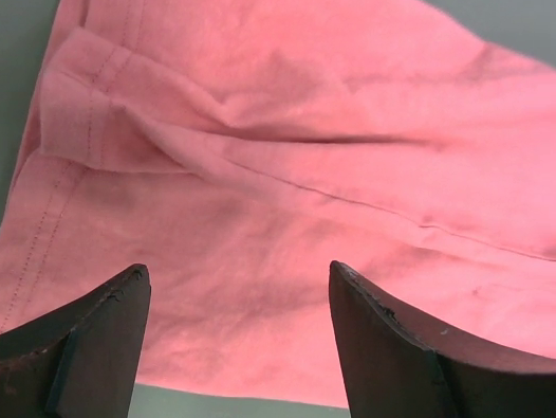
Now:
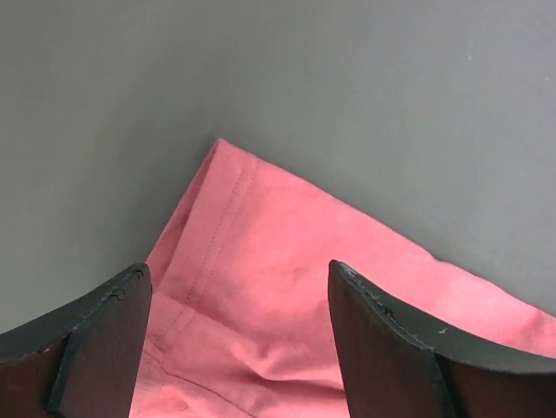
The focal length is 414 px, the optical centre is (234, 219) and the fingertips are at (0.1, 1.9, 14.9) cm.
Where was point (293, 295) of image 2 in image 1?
[242, 39]
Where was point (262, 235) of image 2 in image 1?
out of view
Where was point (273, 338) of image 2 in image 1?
[229, 92]
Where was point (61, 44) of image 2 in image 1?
out of view
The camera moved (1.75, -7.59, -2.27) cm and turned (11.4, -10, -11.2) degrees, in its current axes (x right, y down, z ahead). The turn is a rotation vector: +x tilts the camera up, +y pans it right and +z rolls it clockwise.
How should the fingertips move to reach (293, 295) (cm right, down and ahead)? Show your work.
In image 1: (242, 39)
Lens distortion: small
Corrected for the turn = (242, 39) rotated by (-11.4, 10, 11.2) degrees = (338, 138)
Parallax in y = 138 − 295 = -157 px
Pixels from centre = 138 − 219 = -81 px
Depth = (focal length × move down − pixels from centre × move ahead) / parallax = (414 × (-7.59) − (-81) × (-2.27)) / (-157) = (-3142.26 − 183.87) / (-157) = -3326.13 / (-157) = 21.2 cm
Right of the camera = (x − centre x) × depth / focal length = (293 − 234) × 21.2 / 414 = 3.0 cm
Down from the camera = (y − centre y) × depth / focal length = (295 − 219) × 21.2 / 414 = 3.9 cm
From the fingertips = (right, down, depth) − fingertips = (3.0, 3.9, 21.2) − (0.1, 1.9, 14.9) = (2.9, 2.0, 6.3) cm
Between the fingers? no
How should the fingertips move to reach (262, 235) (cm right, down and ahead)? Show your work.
In image 1: out of view, so can't triangulate
Estimated depth ≈ 20.9 cm
Right of the camera = (x − centre x) × depth / focal length = (262 − 234) × 20.9 / 414 = 1.4 cm
Down from the camera = (y − centre y) × depth / focal length = (235 − 219) × 20.9 / 414 = 0.8 cm
From the fingertips = (right, down, depth) − fingertips = (1.4, 0.8, 20.9) − (0.1, 1.9, 14.9) = (1.3, -1.1, 6.0) cm
Between the fingers? no
